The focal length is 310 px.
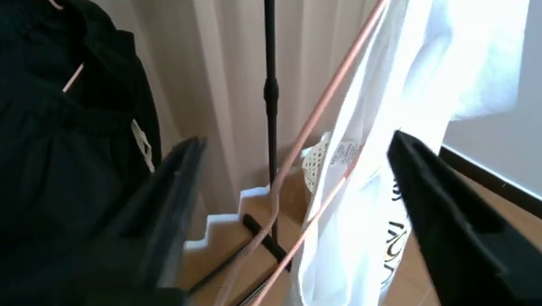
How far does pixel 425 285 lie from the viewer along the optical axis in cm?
112.9

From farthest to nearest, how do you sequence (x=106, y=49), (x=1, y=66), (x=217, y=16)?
(x=217, y=16), (x=106, y=49), (x=1, y=66)

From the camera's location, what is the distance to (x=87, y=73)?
0.451 m

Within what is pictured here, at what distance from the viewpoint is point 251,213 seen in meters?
1.361

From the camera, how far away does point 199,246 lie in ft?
4.236

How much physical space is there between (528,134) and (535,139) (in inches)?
1.31

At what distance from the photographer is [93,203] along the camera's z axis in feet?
1.248

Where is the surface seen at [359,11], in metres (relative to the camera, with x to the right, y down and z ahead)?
(0.274, -0.438, 0.936)

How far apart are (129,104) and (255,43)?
1.545 ft

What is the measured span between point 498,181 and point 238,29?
4.415 feet

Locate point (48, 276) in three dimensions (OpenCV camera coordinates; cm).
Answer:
(-25.1, 13.9, 33.5)

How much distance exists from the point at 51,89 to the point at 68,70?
126 mm

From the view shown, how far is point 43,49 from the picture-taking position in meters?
0.401

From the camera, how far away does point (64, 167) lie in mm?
340

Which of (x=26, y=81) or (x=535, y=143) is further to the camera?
(x=535, y=143)

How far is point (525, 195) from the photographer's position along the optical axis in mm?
1301

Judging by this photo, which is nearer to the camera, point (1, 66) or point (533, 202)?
point (1, 66)

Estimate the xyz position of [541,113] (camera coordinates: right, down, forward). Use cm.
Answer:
(100.5, -14.6, 109.8)

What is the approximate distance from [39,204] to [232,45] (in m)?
0.602

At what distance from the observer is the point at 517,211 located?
4.358 feet

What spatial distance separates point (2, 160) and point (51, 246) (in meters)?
0.111

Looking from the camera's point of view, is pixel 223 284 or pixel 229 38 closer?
pixel 229 38

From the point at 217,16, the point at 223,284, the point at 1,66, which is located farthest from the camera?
the point at 223,284
